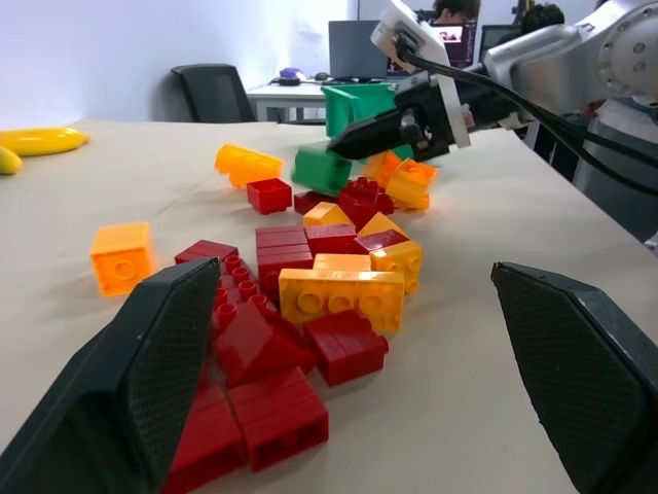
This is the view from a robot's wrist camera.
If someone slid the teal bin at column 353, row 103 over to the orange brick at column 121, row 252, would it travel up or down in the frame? down
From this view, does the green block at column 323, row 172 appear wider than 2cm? yes
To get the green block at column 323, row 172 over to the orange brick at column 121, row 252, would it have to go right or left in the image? left
